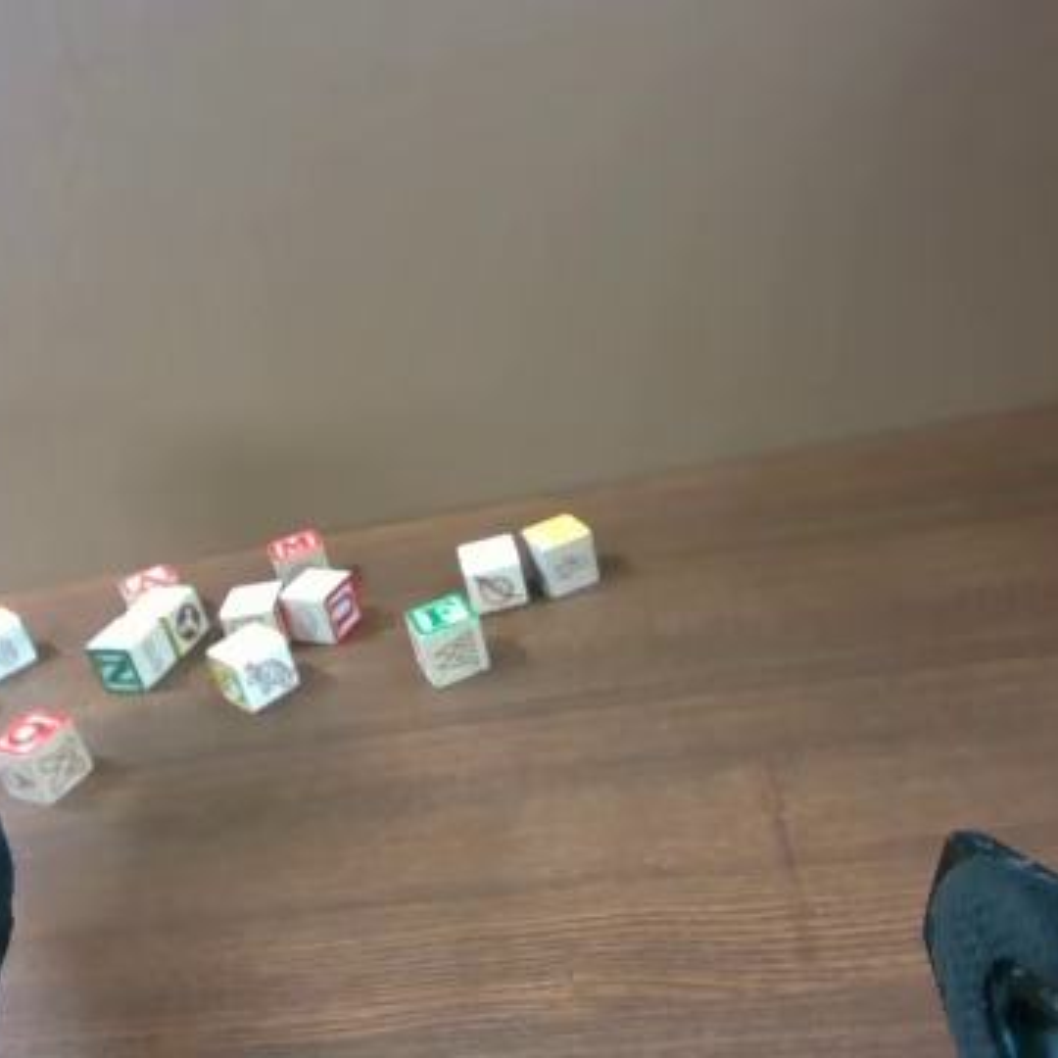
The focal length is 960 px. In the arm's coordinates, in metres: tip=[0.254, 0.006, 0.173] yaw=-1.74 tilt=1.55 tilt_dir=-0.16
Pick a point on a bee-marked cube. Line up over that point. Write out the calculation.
Bee-marked cube: at (39, 750)
Going straight down, the gripper lands: below the image
Offset right in the image ~ -0.235 m
Offset up in the image ~ 0.272 m
Image right, in the arm's axes = (cos(yaw), sin(yaw)) = (cos(-1.74), sin(-1.74)) = (-0.168, -0.986)
Image up, in the arm's axes = (-sin(yaw), cos(yaw)) = (0.986, -0.168)
Move = offset right * image right + offset up * image up = -0.235 * (-0.168, -0.986) + 0.272 * (0.986, -0.168) = (0.308, 0.186) m
New position = tip + move = (0.254, 0.006) + (0.308, 0.186) = (0.562, 0.192) m
Length of the move = sqrt(0.308**2 + 0.186**2) = 0.360 m
Lined up before the move (within 0.02 m)? 0.360 >= 0.02, so no
